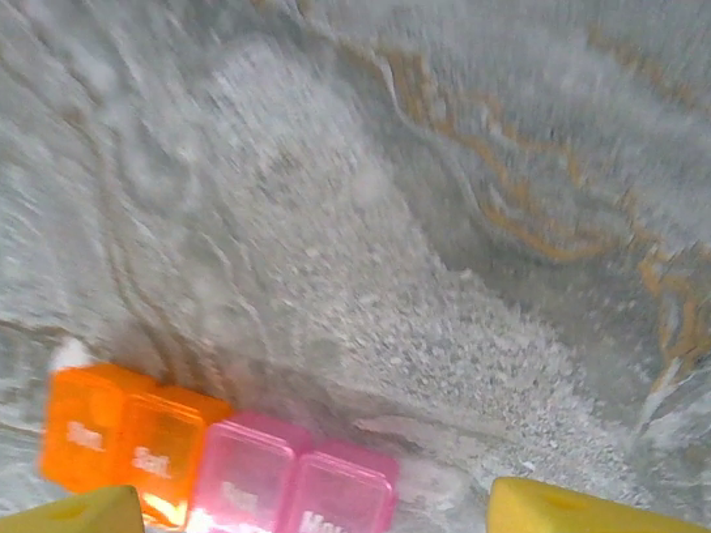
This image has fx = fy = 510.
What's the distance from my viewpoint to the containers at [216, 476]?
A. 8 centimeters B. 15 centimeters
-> B
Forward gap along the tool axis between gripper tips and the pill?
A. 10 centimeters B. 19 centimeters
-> A
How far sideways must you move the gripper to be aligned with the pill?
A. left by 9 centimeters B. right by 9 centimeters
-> A
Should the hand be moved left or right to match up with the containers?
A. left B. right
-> A
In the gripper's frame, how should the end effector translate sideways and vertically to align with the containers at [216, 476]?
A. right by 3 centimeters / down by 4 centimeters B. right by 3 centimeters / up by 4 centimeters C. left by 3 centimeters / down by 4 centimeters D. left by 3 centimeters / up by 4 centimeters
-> C
